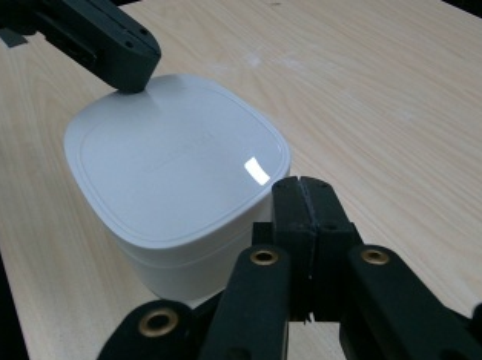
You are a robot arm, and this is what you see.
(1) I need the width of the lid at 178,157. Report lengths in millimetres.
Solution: 71
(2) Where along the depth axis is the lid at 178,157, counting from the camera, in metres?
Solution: 0.123
